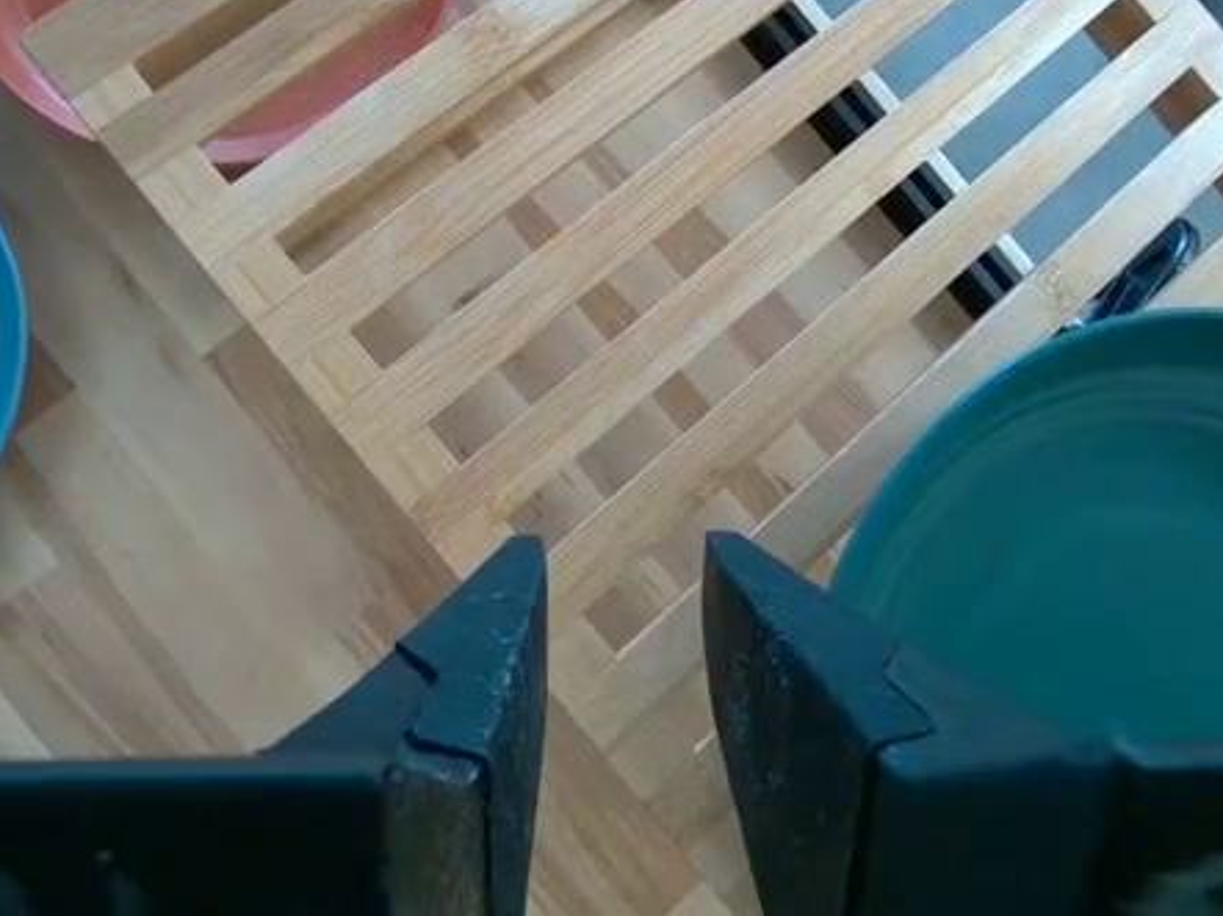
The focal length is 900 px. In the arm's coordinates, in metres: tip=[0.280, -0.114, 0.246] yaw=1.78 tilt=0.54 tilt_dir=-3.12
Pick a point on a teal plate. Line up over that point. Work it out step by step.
Teal plate: at (1141, 571)
Spot straight below the gripper: (547, 576)
Offset right in the picture ≈ 0.131 m
Offset up in the picture ≈ 0.000 m
Picture right, in the arm's axes = (cos(yaw), sin(yaw)) = (cos(1.78), sin(1.78)) = (-0.208, 0.978)
Picture up, in the arm's axes = (-sin(yaw), cos(yaw)) = (-0.978, -0.208)
Move = offset right × picture right + offset up × picture up = 0.131 × (-0.208, 0.978) + 0.000 × (-0.978, -0.208) = (-0.027, 0.128) m
New position = tip + move = (0.280, -0.114) + (-0.027, 0.128) = (0.253, 0.014) m
Distance to move = √((-0.027)² + 0.128²) = 0.131 m
Lined up before the move (within 0.02 m)? 0.131 ≥ 0.02, so no
